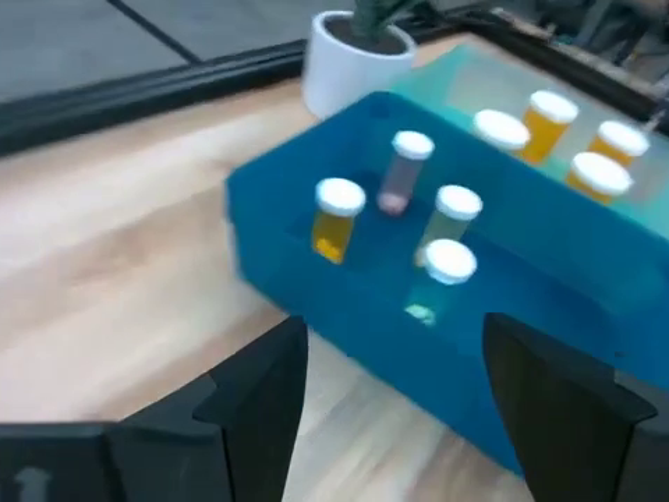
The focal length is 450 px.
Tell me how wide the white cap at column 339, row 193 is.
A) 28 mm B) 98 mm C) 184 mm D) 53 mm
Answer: A) 28 mm
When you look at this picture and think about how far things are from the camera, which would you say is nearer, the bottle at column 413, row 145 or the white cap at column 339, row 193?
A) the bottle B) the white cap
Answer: B) the white cap
